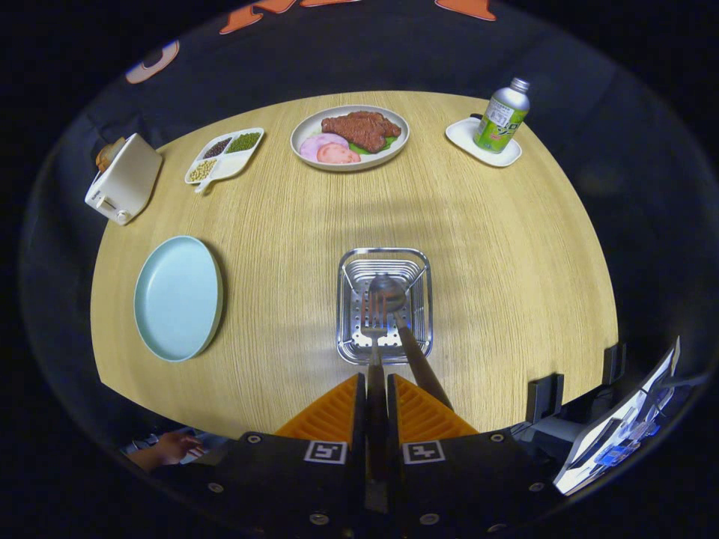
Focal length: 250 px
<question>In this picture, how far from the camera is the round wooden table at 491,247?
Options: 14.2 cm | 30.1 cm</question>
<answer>30.1 cm</answer>
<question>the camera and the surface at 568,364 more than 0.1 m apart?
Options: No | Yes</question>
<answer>Yes</answer>
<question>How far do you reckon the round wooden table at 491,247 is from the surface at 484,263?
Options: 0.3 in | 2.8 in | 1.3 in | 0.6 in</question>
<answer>1.3 in</answer>
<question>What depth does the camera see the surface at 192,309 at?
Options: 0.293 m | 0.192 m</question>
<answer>0.293 m</answer>
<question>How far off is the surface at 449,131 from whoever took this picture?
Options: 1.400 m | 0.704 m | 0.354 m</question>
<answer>0.354 m</answer>
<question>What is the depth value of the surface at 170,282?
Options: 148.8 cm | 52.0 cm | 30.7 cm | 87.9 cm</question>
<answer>30.7 cm</answer>
